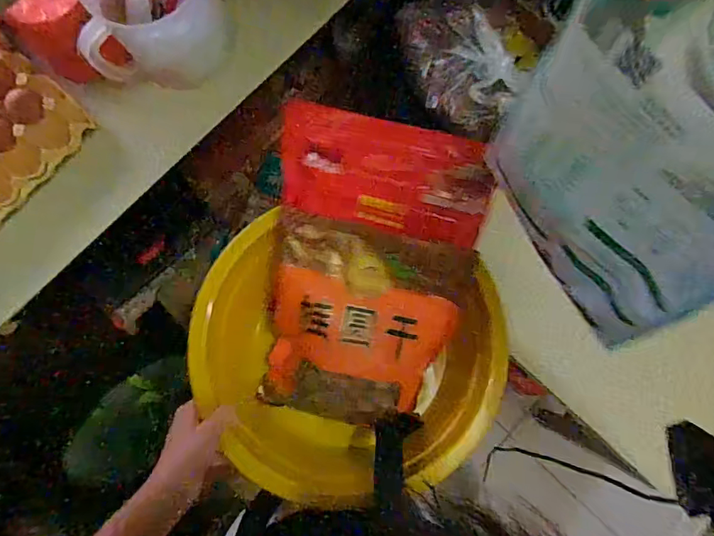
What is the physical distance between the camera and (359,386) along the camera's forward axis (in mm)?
588

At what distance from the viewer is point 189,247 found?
0.79 m

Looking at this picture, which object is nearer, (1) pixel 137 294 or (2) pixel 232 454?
(2) pixel 232 454

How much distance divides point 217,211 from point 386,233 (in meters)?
0.34

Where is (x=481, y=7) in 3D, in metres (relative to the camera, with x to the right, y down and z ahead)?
(0.173, -0.360, 0.684)

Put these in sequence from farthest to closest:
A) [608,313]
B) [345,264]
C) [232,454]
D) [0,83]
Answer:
[0,83] > [345,264] > [232,454] > [608,313]

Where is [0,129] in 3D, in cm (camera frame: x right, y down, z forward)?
(-44.2, -17.1, 63.3)

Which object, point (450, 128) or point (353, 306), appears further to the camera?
point (450, 128)

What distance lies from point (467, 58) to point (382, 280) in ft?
1.13

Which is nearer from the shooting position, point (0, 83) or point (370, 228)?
point (370, 228)

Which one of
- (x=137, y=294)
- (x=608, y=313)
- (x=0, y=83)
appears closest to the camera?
(x=608, y=313)

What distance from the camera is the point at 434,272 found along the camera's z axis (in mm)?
568

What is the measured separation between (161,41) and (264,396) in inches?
18.06

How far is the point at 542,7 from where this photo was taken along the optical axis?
2.093ft

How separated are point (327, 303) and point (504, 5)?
0.47m

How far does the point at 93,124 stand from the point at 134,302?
0.844ft

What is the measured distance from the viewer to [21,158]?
0.64 metres

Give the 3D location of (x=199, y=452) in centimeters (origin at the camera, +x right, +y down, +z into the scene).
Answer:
(-16.2, 19.1, 52.4)

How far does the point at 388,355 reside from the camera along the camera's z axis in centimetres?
58.5

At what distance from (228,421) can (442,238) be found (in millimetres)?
308

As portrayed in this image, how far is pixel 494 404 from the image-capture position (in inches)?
21.84

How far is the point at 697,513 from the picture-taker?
0.34 metres

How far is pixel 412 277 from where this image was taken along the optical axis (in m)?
0.57
